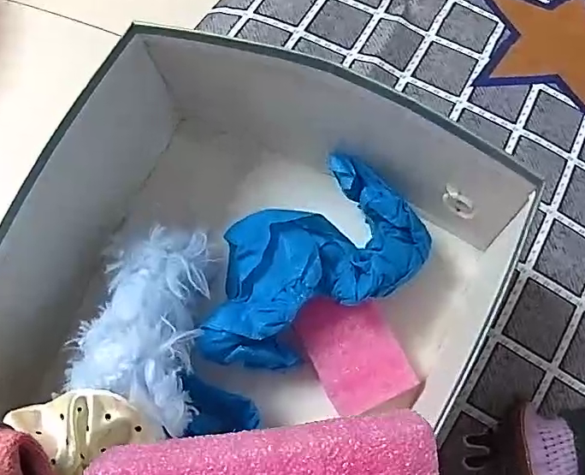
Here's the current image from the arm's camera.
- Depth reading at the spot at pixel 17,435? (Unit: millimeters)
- 137 millimeters
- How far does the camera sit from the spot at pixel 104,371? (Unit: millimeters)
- 204 millimeters
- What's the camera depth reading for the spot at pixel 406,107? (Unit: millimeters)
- 213 millimeters
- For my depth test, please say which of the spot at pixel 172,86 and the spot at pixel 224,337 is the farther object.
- The spot at pixel 172,86
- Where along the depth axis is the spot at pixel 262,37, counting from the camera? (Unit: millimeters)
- 340 millimeters
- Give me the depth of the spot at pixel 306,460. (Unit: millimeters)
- 94 millimeters
